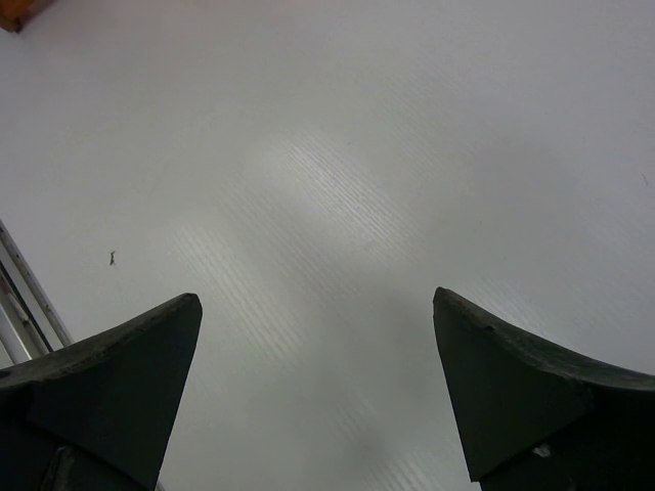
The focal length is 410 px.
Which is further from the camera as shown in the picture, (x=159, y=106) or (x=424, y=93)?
(x=159, y=106)

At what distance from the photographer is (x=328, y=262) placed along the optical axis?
1.001 ft

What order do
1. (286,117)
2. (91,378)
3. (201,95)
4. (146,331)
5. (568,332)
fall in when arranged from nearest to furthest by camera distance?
(91,378) < (146,331) < (568,332) < (286,117) < (201,95)

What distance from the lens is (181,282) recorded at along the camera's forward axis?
1.084 ft

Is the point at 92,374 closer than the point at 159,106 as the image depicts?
Yes

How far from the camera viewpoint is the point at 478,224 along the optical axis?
0.935 feet

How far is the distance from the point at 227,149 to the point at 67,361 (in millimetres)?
284

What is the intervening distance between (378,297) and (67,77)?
1.253 feet

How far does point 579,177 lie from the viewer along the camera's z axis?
0.903ft

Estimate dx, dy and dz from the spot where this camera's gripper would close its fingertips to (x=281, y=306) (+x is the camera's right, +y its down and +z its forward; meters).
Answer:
(-0.031, 0.025, 0.157)

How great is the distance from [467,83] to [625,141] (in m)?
0.116

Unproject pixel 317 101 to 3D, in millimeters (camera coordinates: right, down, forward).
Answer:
(-10, -121, 333)

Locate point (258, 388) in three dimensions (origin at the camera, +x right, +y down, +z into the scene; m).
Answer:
(-0.053, 0.104, 0.299)

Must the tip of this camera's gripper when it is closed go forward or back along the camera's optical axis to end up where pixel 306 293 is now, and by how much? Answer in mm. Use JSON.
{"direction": "forward", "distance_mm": 155}

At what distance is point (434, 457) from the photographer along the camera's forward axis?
0.263 meters

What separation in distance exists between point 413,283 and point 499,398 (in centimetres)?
19.8

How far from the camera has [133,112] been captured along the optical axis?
1.234 ft

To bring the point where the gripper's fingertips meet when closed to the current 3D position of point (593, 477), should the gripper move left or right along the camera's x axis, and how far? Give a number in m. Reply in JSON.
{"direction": "right", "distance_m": 0.047}

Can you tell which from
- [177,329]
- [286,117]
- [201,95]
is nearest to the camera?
[177,329]

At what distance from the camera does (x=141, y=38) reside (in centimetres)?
39.1

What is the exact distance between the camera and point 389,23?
33.2 centimetres

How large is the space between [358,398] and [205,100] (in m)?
0.282

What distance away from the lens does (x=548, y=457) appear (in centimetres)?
7.1

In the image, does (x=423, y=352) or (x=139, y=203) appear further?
(x=139, y=203)

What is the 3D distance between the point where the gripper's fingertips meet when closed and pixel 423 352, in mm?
155

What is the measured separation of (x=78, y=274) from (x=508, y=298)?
35.4cm

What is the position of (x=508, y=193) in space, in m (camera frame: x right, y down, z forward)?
(0.126, -0.039, 0.284)
